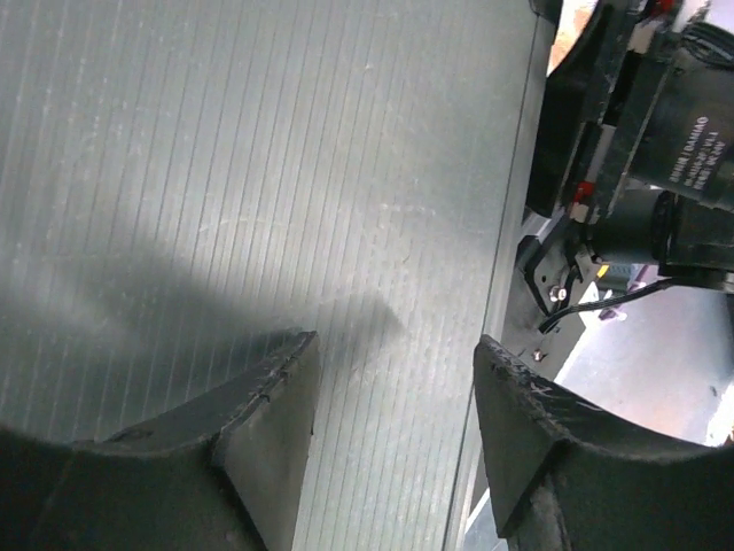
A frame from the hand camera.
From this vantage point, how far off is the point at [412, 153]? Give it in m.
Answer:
0.198m
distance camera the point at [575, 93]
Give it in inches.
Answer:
8.4in
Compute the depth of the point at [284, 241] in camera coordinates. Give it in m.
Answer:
0.166m
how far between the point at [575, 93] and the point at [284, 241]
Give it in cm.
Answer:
14.7cm
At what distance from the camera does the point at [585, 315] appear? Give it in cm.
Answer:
44.4cm
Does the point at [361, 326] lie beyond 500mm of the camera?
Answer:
no
